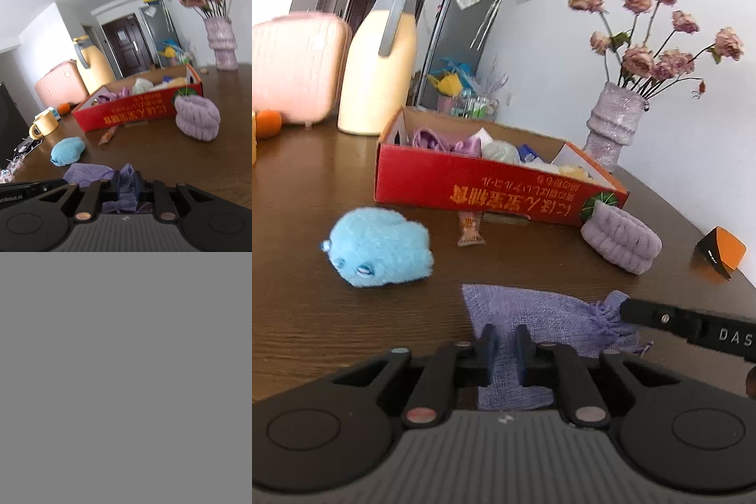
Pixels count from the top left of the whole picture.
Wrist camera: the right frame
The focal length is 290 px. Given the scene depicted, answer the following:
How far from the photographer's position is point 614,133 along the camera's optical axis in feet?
2.200

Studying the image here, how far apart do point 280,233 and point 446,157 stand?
0.618ft

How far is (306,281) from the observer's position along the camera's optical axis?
191 millimetres

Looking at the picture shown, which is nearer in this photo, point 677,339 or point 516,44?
point 677,339

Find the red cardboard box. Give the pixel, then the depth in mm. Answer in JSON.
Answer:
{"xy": [470, 186], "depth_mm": 319}

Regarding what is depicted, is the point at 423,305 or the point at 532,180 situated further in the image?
the point at 532,180

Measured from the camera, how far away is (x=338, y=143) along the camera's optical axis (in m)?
0.419

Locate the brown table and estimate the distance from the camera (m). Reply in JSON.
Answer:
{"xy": [296, 310], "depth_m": 0.168}

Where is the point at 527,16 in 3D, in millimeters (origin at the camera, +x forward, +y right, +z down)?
(1655, 170, -1785)

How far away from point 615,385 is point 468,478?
1.99 inches

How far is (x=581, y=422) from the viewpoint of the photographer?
0.054 metres

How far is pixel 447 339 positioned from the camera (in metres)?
0.195

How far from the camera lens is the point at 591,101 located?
43.97 inches

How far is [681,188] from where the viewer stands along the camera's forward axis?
2.324 ft

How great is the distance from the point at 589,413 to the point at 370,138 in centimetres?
54.8

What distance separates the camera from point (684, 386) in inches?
2.38

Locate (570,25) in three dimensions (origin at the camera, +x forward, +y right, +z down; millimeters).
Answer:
(1207, 359, -1247)

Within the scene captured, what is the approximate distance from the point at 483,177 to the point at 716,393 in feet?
0.974

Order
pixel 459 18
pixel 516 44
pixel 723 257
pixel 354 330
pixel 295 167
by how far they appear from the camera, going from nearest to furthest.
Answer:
1. pixel 354 330
2. pixel 295 167
3. pixel 723 257
4. pixel 516 44
5. pixel 459 18
